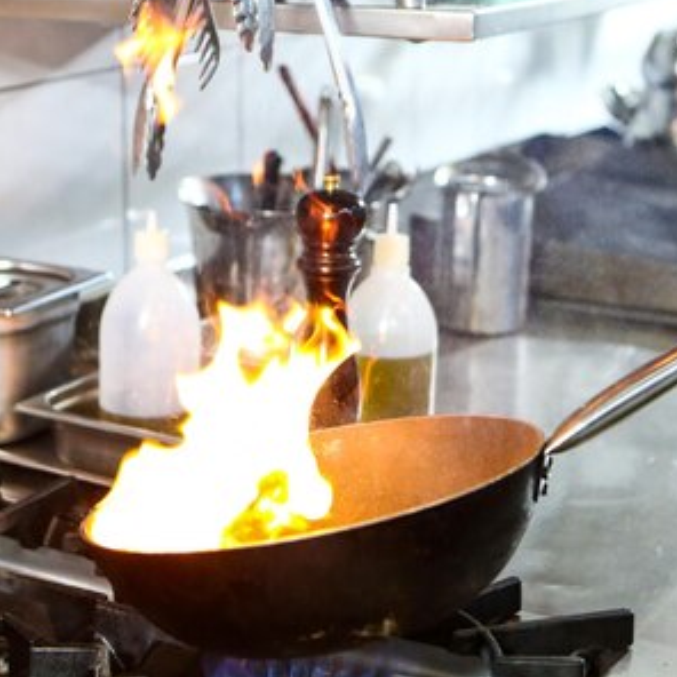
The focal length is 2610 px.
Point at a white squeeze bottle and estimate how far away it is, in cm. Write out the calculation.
Location: (394, 332)
Endpoints: (389, 211), (399, 415)
Span in the image = √((399 - 389)² + (415 - 211)²) = 204 px
Physical span ≈ 17.0 cm
Distance = focal length × physical span / span in the image = 2610 × 17.0 / 204 = 217.5 cm
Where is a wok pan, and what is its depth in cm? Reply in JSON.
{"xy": [392, 520], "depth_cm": 171.1}
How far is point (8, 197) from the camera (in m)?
2.347
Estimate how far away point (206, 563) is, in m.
1.702
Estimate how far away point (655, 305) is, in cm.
265.2
